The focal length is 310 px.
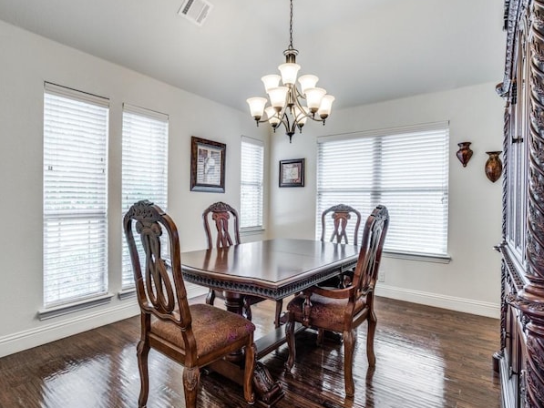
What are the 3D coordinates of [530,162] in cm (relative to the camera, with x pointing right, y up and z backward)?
(68, 11, -83)

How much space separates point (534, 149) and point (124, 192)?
327 cm

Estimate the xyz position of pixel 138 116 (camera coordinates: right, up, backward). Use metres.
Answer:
(-1.44, 0.95, -3.34)

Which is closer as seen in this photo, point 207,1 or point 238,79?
point 207,1

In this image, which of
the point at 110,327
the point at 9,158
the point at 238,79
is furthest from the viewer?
the point at 238,79

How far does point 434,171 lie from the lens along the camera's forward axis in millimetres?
3783

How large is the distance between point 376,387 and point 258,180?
3.52 metres

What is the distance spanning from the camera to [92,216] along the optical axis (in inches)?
116

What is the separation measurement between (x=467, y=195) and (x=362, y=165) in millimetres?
1313

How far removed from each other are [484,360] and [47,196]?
3842 millimetres

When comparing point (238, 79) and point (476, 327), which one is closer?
point (476, 327)

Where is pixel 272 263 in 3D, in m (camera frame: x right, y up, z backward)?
(0.01, -0.41, -2.14)

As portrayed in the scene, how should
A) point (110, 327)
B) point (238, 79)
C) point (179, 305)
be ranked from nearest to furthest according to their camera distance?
point (179, 305)
point (110, 327)
point (238, 79)

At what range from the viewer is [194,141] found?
3.92 meters

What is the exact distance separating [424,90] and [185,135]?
2.95 meters

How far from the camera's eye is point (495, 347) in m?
2.65

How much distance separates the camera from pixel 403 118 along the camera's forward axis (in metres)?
3.99

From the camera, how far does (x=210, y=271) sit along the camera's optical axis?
1.87 metres

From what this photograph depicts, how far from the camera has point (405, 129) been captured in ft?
12.9

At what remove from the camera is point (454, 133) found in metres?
3.64

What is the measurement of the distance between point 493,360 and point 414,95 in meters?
2.97

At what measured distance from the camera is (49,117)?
2.66 meters

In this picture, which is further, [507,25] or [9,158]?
[9,158]
